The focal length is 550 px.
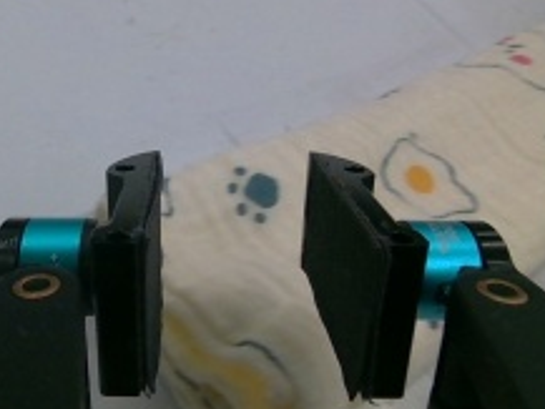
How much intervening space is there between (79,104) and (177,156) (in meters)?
0.04

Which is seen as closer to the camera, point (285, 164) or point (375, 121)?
point (285, 164)

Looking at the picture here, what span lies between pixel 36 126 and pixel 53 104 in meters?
0.01

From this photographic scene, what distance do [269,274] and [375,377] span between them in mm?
53

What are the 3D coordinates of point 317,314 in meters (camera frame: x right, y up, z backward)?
(0.009, -0.023, -0.117)

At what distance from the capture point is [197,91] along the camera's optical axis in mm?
189

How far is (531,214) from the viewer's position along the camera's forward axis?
17.4 centimetres

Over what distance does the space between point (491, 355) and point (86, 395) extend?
1.71 inches

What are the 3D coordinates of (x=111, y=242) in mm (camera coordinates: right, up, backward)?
(-21, -5, -68)

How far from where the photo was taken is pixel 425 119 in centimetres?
18.8

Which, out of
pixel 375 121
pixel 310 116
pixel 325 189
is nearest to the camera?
pixel 325 189

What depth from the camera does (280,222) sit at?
0.14 m

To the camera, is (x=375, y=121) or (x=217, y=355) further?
(x=375, y=121)

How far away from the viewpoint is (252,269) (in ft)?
0.41

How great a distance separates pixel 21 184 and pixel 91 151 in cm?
2.4

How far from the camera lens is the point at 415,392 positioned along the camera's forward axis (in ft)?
0.51

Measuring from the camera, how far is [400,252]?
74 mm

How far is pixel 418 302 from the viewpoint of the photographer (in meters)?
0.08

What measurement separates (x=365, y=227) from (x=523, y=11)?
28.0 centimetres

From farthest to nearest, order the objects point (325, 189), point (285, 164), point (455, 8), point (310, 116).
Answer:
point (455, 8) > point (310, 116) > point (285, 164) > point (325, 189)

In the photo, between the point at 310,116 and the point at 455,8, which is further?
the point at 455,8

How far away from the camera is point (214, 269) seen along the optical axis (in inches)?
4.84

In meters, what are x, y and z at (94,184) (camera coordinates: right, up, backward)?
(-0.052, 0.006, -0.153)
